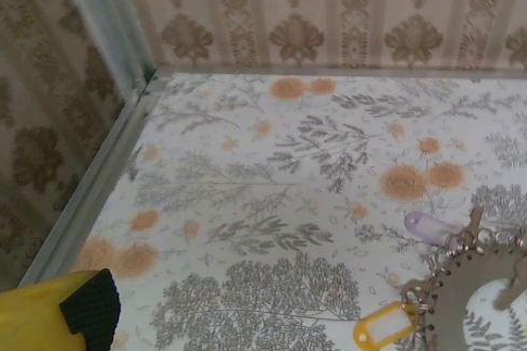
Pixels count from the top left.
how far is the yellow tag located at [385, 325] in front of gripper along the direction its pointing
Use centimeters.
14.3
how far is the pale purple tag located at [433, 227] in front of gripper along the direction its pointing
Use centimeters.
21.4
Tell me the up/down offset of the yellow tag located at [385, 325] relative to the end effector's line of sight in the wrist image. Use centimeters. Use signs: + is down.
18.6
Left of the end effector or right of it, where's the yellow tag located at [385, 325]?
right
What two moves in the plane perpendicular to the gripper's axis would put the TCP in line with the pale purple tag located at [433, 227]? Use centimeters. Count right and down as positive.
(9.6, 15.4)
